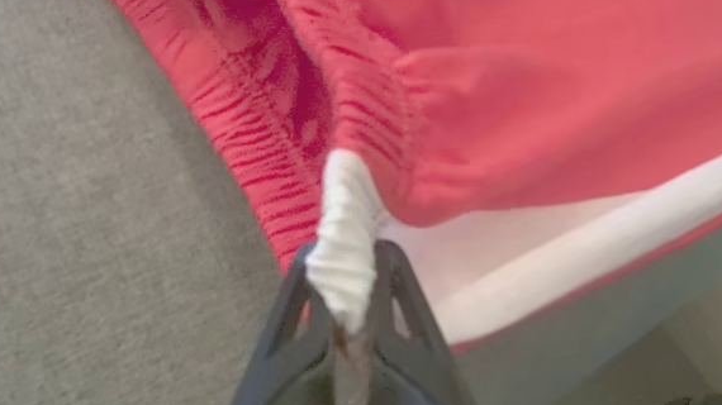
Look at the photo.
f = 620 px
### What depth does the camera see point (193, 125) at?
16.3 cm

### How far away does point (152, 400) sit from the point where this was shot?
14.0 cm

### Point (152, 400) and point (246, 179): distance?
5.5 cm

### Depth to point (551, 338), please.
19.3 cm

